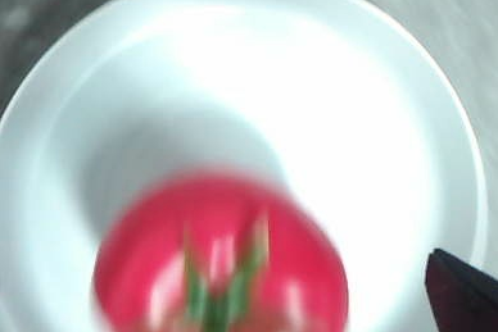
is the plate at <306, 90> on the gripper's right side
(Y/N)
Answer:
Y
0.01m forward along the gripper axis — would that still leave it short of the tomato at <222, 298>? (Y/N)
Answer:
Y
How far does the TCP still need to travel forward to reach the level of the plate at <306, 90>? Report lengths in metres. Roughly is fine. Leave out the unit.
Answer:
0.11
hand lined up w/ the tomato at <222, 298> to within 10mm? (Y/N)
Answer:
N
